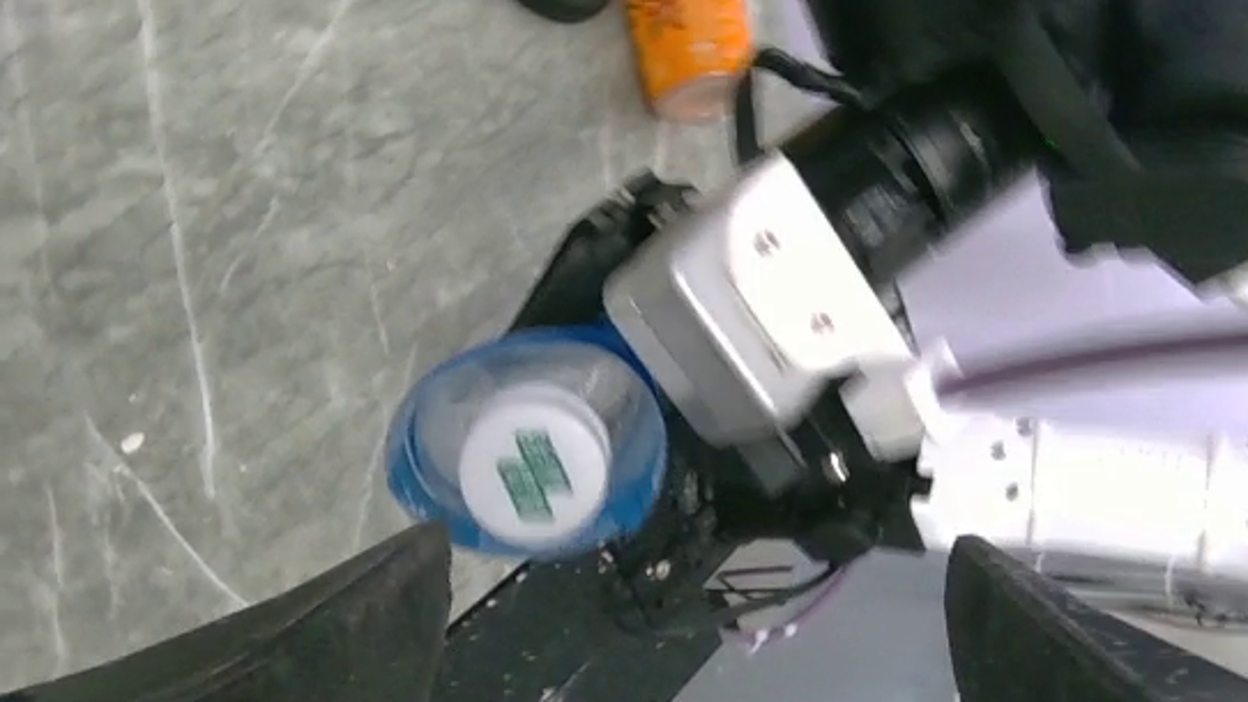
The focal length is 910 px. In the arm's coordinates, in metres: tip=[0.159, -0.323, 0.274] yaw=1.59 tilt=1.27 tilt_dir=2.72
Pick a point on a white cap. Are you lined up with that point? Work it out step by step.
White cap: at (535, 456)
Where the gripper would land if lowered straight down: (104, 560)
Error right in the picture: about 0.003 m
Error up in the picture: about 0.019 m
Picture right, in the arm's axes = (cos(yaw), sin(yaw)) = (cos(1.59), sin(1.59)) = (-0.019, 1.000)
Picture up, in the arm's axes = (-sin(yaw), cos(yaw)) = (-1.000, -0.019)
Move = error right * picture right + error up * picture up = 0.003 * (-0.019, 1.000) + 0.019 * (-1.000, -0.019) = (-0.019, 0.003) m
Goal = tip + move = (0.159, -0.323) + (-0.019, 0.003) = (0.140, -0.320) m
Distance to move = sqrt((-0.019)^2 + 0.003^2) = 0.019 m
Lined up (within 0.02 m)? 0.019 < 0.02, so yes
